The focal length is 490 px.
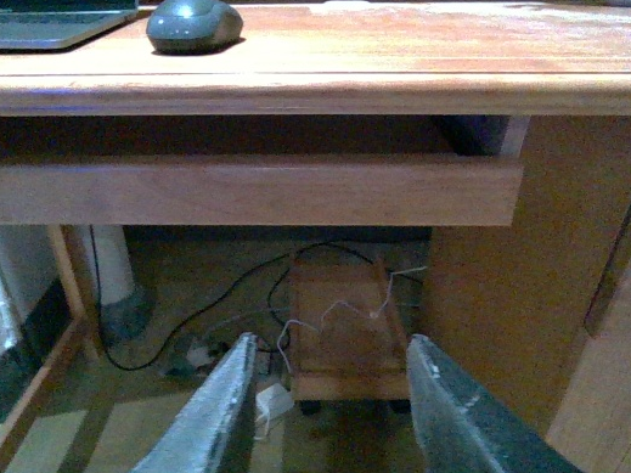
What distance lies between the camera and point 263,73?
31.3cm

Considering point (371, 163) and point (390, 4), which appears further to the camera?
point (390, 4)

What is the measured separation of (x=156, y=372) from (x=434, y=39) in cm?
97.2

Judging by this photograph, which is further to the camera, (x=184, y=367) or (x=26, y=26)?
(x=184, y=367)

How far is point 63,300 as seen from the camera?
1116 millimetres

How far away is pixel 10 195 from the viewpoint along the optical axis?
0.341 m

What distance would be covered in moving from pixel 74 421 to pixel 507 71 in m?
1.043

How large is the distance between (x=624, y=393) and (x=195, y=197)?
449mm

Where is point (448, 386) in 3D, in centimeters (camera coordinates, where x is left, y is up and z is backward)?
(-2.2, -2.5, -8.2)

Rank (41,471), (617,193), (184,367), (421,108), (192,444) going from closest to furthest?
1. (192,444)
2. (421,108)
3. (617,193)
4. (41,471)
5. (184,367)

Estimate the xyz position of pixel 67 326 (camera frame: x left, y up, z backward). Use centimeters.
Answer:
(59.8, -21.7, -112.8)

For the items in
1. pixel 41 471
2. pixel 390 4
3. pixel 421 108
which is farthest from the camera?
pixel 41 471

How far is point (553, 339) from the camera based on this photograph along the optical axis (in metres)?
0.508

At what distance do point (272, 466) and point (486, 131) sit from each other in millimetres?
793

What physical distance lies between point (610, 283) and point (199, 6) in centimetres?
40.8

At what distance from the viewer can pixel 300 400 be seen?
1021 mm

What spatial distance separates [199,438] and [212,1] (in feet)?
1.273

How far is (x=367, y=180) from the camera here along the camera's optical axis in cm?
34.0

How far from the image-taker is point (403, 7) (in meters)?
0.611

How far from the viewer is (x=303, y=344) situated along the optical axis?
3.664 feet

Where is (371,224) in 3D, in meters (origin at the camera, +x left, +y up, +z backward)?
(-0.040, 0.009, -0.357)

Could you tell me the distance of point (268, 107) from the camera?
0.311 meters

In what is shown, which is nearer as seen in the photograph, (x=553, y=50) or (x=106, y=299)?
(x=553, y=50)
